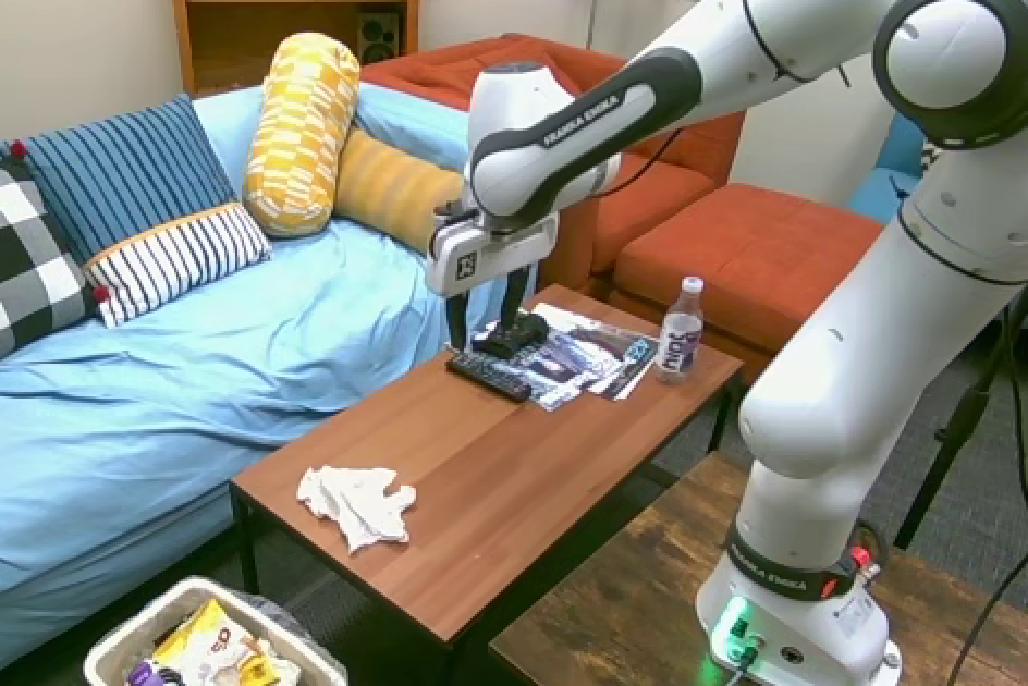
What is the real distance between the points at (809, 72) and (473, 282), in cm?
43.5
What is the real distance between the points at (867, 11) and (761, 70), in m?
0.085
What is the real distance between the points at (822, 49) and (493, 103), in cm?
33.9
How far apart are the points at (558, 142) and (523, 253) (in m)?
0.287
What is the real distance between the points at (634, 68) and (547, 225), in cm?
35.2
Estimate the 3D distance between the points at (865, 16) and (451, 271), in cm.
48.1
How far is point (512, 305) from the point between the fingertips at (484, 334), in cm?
5.2
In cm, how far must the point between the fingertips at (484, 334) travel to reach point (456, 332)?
5.7
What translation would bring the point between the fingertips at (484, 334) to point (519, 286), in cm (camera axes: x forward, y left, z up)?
-1.8, -4.3, 6.1
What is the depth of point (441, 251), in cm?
99.3
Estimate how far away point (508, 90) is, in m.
0.913
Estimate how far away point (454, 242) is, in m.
0.987
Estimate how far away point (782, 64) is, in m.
0.697
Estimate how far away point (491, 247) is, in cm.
103.7
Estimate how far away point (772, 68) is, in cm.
70.5
